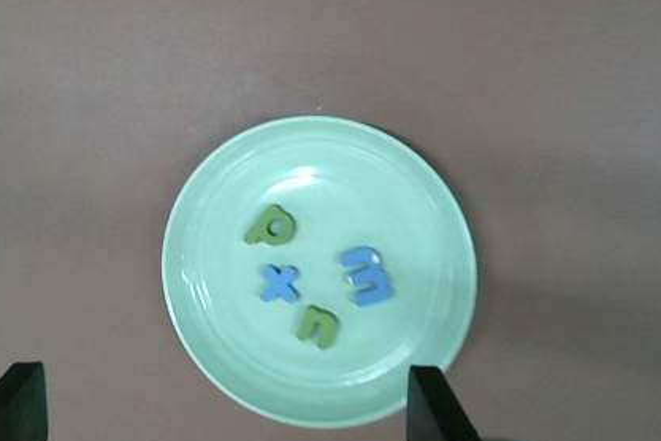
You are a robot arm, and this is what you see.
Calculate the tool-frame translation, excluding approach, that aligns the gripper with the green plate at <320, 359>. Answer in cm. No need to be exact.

5 centimeters to the right and 9 centimeters down

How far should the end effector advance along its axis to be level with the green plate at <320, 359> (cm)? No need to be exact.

24 centimeters

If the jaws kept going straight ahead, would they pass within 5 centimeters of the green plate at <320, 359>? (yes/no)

no

